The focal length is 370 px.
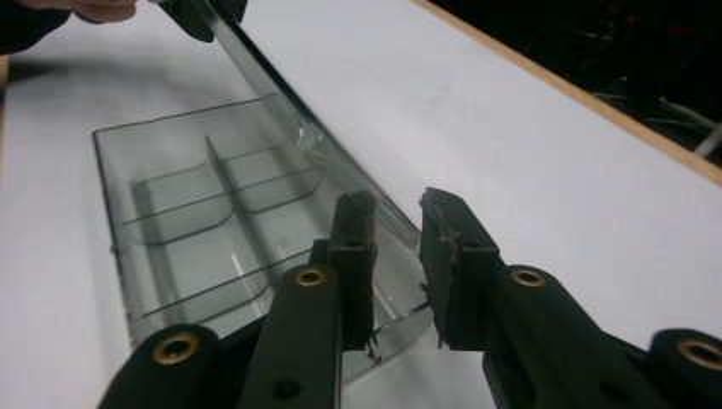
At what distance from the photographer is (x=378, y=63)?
0.41 m

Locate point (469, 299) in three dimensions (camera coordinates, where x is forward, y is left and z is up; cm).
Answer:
(8.0, -2.4, -2.1)

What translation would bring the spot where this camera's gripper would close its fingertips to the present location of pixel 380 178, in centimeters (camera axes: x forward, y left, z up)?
(16.8, -0.6, 2.6)

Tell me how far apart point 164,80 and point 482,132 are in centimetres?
29.8

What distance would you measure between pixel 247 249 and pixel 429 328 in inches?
4.47

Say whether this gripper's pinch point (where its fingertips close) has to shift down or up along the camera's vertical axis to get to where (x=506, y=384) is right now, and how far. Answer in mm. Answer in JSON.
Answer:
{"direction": "down", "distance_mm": 26}

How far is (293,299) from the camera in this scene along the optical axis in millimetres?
68

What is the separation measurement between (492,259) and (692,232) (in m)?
0.30

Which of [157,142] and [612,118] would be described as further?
[612,118]

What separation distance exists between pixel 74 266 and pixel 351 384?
16.4 cm

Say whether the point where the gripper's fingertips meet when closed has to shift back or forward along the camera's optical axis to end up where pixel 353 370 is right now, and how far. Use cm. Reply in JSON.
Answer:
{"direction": "forward", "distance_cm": 6.5}

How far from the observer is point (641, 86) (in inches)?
62.47

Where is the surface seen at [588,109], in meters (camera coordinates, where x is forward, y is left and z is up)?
(0.399, -0.248, 0.102)

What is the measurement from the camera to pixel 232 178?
26.3 cm

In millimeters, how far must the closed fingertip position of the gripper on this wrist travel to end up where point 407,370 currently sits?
105

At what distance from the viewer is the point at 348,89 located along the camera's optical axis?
1.204ft

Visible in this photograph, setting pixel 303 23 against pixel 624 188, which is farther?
pixel 303 23

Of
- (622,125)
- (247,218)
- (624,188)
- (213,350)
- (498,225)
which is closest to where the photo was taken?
(213,350)

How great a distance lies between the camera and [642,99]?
1.61 metres

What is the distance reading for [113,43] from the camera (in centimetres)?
38.0

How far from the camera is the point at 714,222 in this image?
0.29 m

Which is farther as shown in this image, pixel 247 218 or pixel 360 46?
pixel 360 46

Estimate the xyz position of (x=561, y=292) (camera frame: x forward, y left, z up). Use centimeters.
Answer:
(6.9, -3.8, -1.6)

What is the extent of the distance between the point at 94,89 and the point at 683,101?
2.12m

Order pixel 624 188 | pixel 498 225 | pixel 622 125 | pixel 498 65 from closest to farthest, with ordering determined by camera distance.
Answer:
pixel 498 225 → pixel 624 188 → pixel 622 125 → pixel 498 65

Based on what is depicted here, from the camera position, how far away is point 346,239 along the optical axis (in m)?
0.08

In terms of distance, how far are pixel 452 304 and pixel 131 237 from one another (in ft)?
0.63
